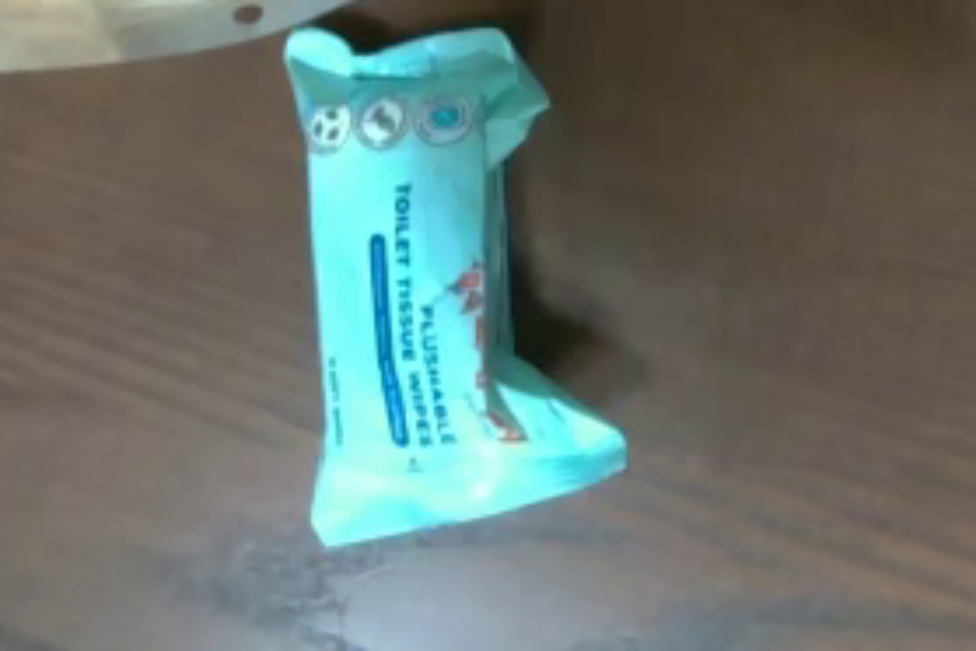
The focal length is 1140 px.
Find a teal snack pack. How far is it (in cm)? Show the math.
Pixel: (456, 439)
Edge pixels: (444, 35), (470, 521)
Size in the image = √((470 − 444)² + (521 − 35)²) = 487 px
Physical size ≈ 11.8 cm
Distance from the camera = focal length × physical size / size in the image = 1140 × 11.8 / 487 = 27.6 cm
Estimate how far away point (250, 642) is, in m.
0.302
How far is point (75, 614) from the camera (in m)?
0.306
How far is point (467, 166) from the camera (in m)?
0.264
